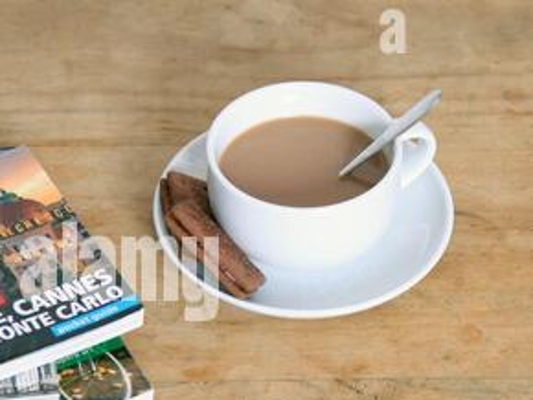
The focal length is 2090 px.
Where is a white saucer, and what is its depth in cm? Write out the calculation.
Location: (350, 277)
Endpoints: (170, 255), (445, 248)
Apparent span = √((445 − 170)² + (255 − 248)²) = 275 px
Actual span ≈ 14.9 cm
Distance = focal length × actual span ÷ apparent span = 2090 × 14.9 ÷ 275 = 113.2 cm
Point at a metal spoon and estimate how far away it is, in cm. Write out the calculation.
Location: (394, 129)
Endpoints: (340, 177), (440, 90)
Apparent span = √((440 − 340)² + (177 − 90)²) = 133 px
Actual span ≈ 7.0 cm
Distance = focal length × actual span ÷ apparent span = 2090 × 7.0 ÷ 133 = 110.0 cm
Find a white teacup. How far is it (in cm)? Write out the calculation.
Location: (318, 221)
Endpoints: (212, 206), (434, 147)
Apparent span = √((434 − 212)² + (206 − 147)²) = 230 px
Actual span ≈ 12.3 cm
Distance = focal length × actual span ÷ apparent span = 2090 × 12.3 ÷ 230 = 111.8 cm
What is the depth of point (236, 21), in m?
1.316
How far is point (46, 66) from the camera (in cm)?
129.1
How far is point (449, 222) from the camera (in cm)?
115.0
